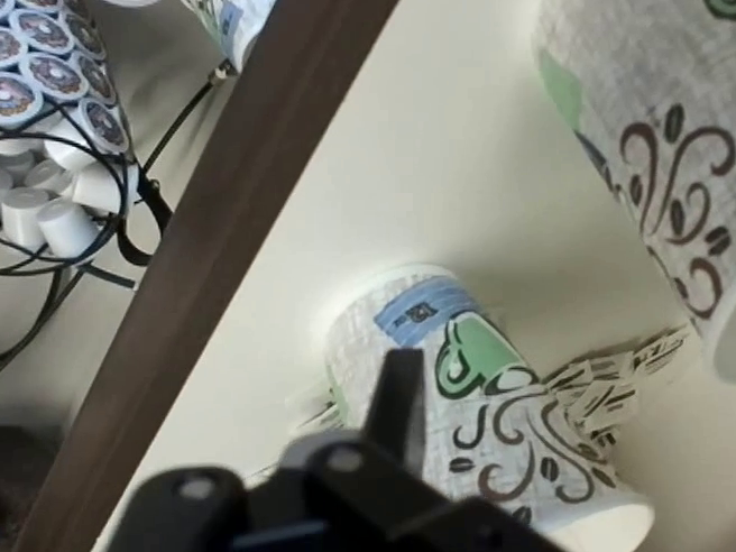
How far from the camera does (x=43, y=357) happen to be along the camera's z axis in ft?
3.923

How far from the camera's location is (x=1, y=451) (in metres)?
1.258

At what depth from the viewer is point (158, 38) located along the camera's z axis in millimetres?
914

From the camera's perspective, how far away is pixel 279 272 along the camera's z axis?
0.902ft

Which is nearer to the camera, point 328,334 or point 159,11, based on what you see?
point 328,334

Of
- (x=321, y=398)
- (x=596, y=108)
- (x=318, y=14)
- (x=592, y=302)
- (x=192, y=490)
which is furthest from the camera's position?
(x=592, y=302)

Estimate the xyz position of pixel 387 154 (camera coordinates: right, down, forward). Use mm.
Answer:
(6, -37, 255)

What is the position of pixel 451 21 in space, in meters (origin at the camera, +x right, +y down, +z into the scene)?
(0.023, -0.070, 0.227)

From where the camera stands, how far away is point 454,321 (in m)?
0.277

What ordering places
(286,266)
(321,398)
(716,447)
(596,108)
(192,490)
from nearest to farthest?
(192,490), (596,108), (286,266), (321,398), (716,447)

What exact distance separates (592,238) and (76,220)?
55.9 centimetres

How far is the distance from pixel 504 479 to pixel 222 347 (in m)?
0.112

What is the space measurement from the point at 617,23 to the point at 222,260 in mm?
148

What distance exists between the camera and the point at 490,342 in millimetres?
273

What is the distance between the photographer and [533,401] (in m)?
0.254

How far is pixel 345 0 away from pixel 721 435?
1.142 feet

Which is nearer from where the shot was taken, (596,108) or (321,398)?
(596,108)

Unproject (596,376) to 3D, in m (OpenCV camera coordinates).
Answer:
(0.119, 0.052, 0.416)

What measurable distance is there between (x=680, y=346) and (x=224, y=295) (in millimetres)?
275

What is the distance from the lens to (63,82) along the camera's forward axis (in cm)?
70.0

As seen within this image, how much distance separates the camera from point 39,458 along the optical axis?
1.273 meters

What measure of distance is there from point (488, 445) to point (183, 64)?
79.4 centimetres

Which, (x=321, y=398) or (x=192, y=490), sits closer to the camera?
(x=192, y=490)
